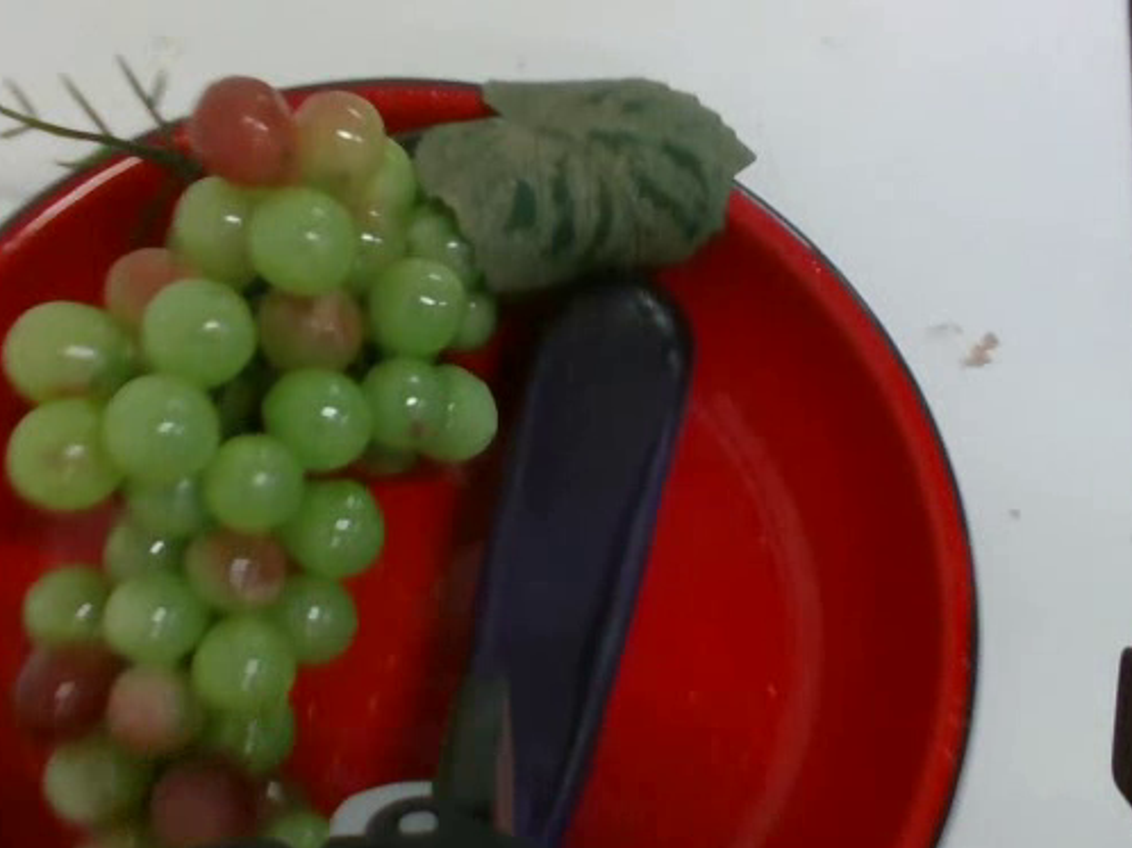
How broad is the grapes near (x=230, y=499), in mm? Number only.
18
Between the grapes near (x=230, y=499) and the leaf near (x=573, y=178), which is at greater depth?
leaf
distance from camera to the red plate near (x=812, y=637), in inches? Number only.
12.7
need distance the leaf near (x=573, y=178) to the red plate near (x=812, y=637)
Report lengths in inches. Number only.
4.7
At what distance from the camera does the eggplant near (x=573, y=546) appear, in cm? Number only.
29.5
